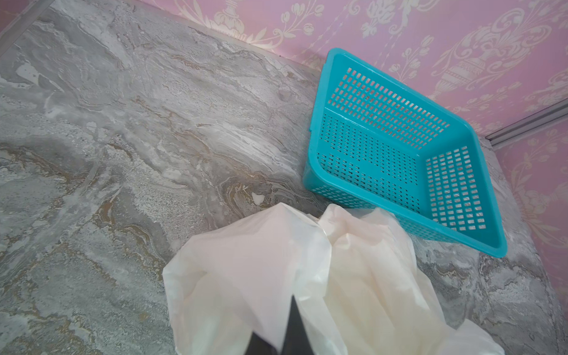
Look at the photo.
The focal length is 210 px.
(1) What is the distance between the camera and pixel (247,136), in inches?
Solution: 14.5in
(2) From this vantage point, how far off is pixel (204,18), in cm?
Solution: 44.1cm
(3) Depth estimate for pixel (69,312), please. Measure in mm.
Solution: 213mm
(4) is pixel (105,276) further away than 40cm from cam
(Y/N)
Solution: N
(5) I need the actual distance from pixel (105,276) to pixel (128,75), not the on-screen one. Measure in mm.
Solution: 285mm
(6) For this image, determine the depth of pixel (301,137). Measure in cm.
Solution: 41.4cm
